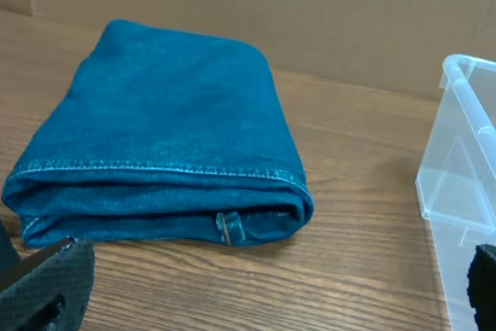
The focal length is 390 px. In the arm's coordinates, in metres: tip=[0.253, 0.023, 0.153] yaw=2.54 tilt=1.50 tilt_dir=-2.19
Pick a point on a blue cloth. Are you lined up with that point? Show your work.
Blue cloth: pixel (159, 160)
Spot straight below the gripper: below the picture
Error right in the picture ≈ -0.067 m
Error up in the picture ≈ 0.163 m
Picture right, in the arm's axes = (cos(yaw), sin(yaw)) = (cos(2.54), sin(2.54)) = (-0.824, 0.566)
Picture up, in the arm's axes = (-sin(yaw), cos(yaw)) = (-0.566, -0.824)
Move = error right × picture right + error up × picture up = -0.067 × (-0.824, 0.566) + 0.163 × (-0.566, -0.824) = (-0.037, -0.172) m
Goal = tip + move = (0.253, 0.023) + (-0.037, -0.172) = (0.216, -0.149) m
Distance to move = √((-0.037)² + (-0.172)²) = 0.176 m
Lined up (within 0.02 m)? 0.176 ≥ 0.02, so no
